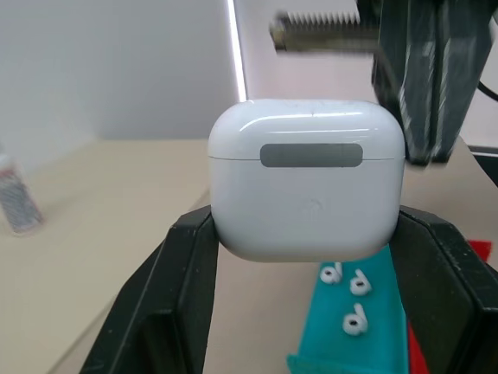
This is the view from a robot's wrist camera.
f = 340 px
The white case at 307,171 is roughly 1.9 inches across.
